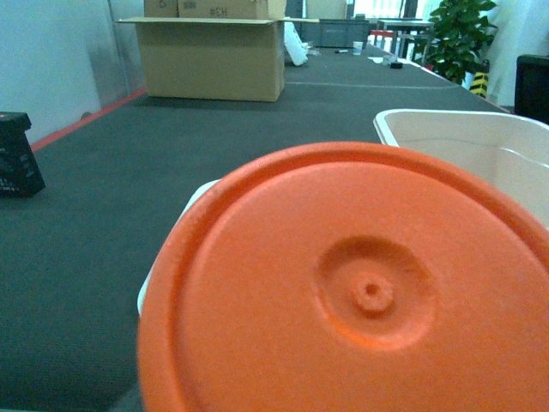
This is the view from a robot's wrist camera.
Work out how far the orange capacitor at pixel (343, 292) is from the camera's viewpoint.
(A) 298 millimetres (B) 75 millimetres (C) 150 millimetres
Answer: (B) 75 millimetres
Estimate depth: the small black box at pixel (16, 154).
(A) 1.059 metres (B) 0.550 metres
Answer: (B) 0.550 metres
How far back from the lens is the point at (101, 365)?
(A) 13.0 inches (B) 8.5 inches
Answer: (A) 13.0 inches
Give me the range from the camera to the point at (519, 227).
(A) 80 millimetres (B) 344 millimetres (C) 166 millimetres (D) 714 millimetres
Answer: (A) 80 millimetres
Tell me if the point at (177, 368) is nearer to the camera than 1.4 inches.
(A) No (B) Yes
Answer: (A) No
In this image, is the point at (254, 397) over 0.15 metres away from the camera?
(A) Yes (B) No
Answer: (B) No
